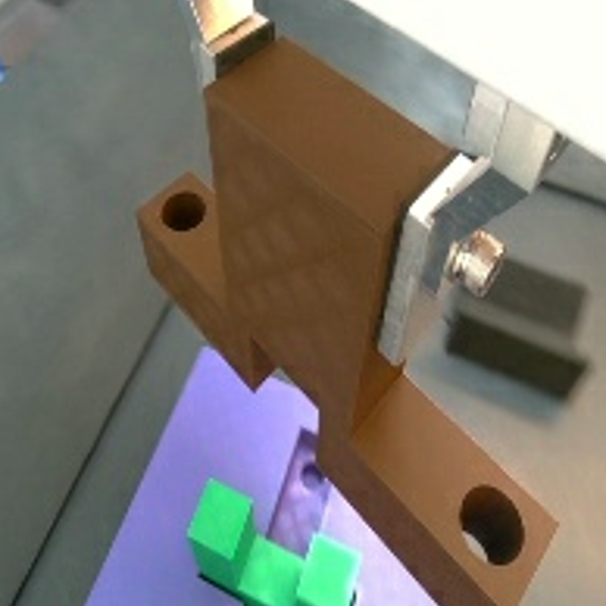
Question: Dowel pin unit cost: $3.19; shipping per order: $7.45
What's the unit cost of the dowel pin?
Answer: The dowel pin costs $3.19 per unit.

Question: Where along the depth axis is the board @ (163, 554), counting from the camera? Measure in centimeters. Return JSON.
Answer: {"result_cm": 32.8}

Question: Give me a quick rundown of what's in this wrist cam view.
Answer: A metal gripper is holding a brown block-like part with a round hole in each of its side flanges. Below it is a purple plate with a recessed slot and a bright green U-shaped piece. A dark block sits blurred on the grey surface to the right.

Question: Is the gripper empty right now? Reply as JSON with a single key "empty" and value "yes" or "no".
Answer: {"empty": "no"}

